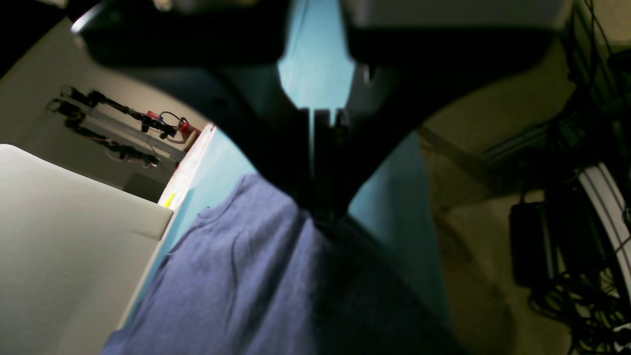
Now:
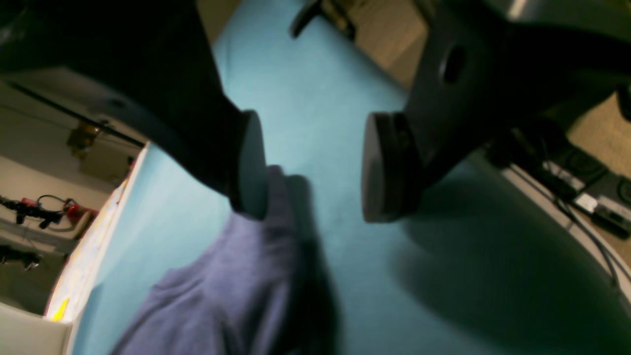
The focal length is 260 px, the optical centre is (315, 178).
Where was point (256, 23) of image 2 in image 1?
out of view
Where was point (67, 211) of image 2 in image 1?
[181, 127]
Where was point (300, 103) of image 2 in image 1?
[327, 79]
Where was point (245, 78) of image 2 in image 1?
[306, 39]
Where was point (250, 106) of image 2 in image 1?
[299, 70]
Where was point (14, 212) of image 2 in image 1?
[139, 122]
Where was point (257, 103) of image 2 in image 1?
[304, 68]
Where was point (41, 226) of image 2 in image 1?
[161, 136]
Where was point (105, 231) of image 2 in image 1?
[202, 151]
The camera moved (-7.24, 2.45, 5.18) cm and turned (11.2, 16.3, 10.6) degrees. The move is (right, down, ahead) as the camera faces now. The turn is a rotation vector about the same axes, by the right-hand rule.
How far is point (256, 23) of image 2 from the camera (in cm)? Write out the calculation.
Match in image 1: out of view, so can't triangulate
Depth by eye ≈ 49.6 cm
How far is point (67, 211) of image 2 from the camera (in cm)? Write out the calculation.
Match in image 1: (181, 127)
Lens distortion: small
With the camera's turn undone = (181, 127) rotated by (-11.2, -16.3, -10.6) degrees = (66, 212)
Parallax in x = 66 − 67 = -1 px, too small to triangulate
Depth by eye ≈ 290.5 cm
